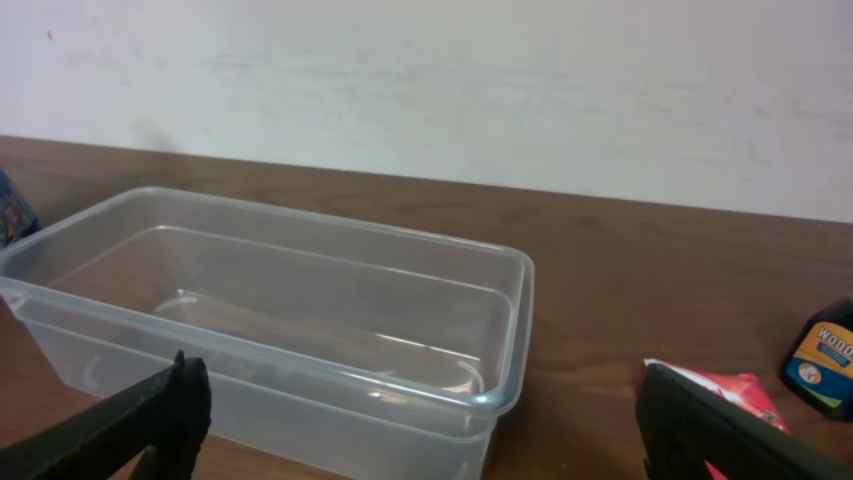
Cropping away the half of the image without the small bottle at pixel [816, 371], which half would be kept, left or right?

Right.

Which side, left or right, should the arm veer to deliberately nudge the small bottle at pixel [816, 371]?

Right.

